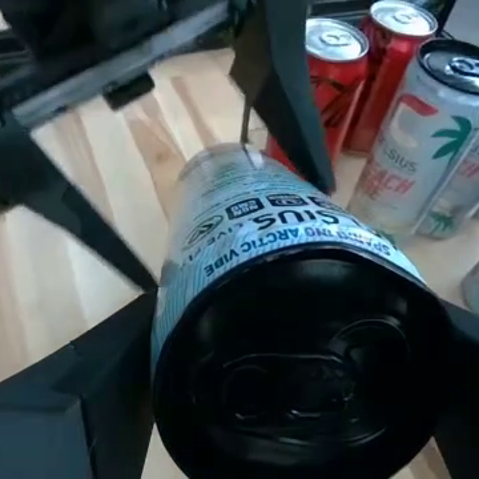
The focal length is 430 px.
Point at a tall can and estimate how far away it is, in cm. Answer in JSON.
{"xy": [450, 97], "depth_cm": 23.2}
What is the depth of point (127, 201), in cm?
41.4
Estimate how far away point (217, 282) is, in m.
0.074
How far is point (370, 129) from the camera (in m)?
0.392
